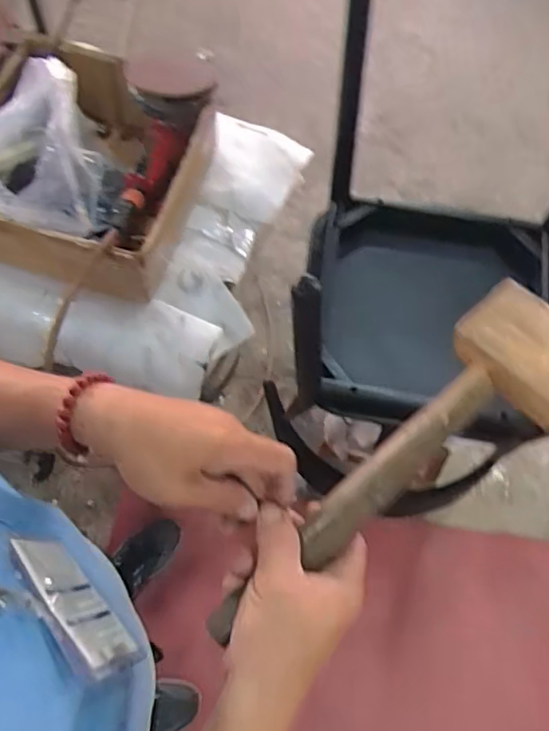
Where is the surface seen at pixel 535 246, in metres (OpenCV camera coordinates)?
(0.444, -0.203, 1.037)

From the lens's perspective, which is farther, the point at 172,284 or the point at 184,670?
the point at 184,670

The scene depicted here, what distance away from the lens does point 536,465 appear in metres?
1.44

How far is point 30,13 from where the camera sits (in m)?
1.27

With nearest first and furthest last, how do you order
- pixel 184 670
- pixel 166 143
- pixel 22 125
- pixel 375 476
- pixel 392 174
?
pixel 375 476 → pixel 22 125 → pixel 166 143 → pixel 184 670 → pixel 392 174

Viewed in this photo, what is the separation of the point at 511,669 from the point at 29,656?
1373 mm

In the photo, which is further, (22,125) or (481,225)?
(481,225)

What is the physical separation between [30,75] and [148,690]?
668 millimetres

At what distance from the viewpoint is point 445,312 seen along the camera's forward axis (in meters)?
1.04

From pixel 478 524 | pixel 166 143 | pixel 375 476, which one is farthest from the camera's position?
pixel 478 524

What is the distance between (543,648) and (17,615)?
4.574 ft

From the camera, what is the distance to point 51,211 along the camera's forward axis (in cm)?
69.9

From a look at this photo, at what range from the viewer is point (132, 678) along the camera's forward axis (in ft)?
1.28

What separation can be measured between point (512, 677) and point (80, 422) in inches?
53.91

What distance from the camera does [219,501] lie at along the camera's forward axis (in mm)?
380

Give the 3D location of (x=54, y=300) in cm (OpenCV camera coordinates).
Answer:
(-30.3, -8.9, 80.9)

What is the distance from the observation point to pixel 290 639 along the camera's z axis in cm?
34.2

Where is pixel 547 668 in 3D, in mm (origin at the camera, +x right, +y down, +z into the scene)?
(615, 683, 1343)

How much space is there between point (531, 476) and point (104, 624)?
1301mm

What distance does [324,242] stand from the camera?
105.7cm

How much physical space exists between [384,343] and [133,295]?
45.7 centimetres

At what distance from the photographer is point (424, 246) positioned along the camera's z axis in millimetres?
1061

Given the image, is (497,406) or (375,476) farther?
(497,406)
